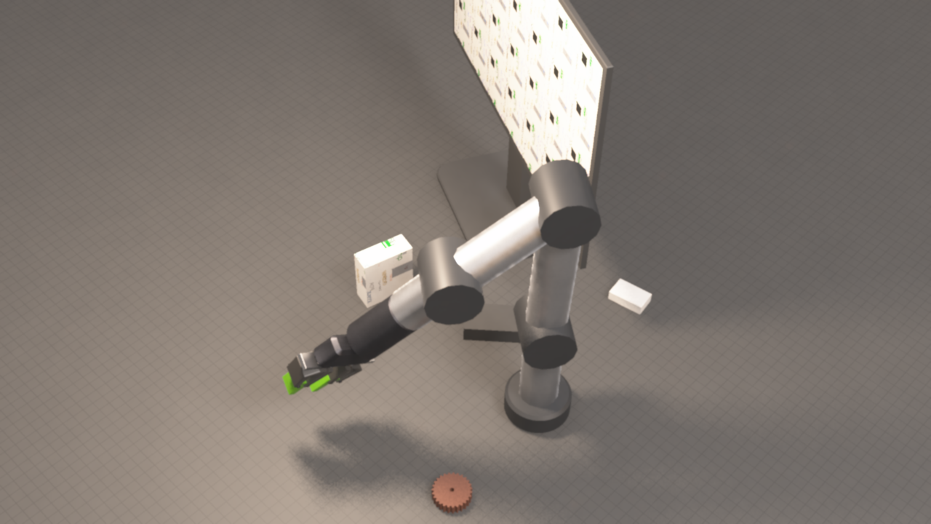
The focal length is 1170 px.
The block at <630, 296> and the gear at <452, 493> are 0.40m apart.
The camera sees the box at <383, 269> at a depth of 1.58m.
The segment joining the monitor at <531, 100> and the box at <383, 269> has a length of 0.30m.
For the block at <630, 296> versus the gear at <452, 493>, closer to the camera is the gear.
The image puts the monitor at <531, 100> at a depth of 1.53m.
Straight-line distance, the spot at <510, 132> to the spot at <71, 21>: 0.89m.
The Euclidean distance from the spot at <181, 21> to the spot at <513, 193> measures 0.72m.
